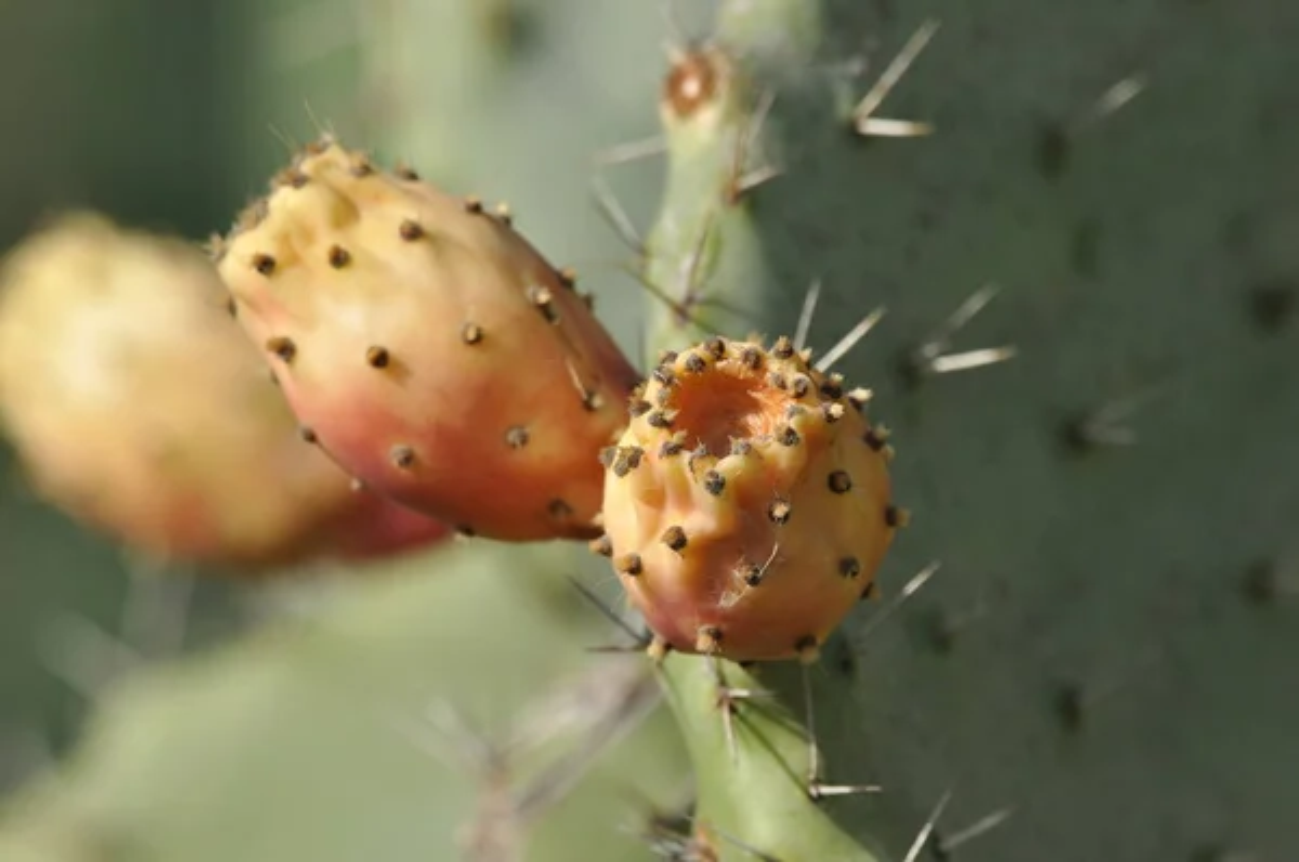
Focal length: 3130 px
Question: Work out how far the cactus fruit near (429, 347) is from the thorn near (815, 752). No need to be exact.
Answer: 9 cm

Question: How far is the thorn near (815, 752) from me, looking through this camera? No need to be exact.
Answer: 48 cm

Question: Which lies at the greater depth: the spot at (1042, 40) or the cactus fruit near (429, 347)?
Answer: the spot at (1042, 40)

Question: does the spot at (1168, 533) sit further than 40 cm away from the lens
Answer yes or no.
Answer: yes

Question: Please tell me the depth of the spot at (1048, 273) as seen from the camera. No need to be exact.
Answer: 59 cm

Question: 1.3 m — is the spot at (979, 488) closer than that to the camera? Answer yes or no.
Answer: yes

